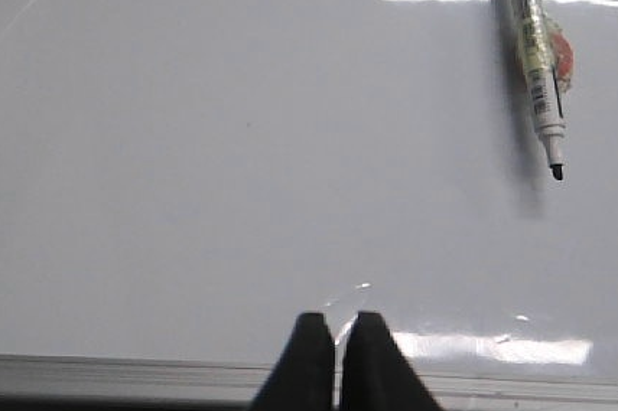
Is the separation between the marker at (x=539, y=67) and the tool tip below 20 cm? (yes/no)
No
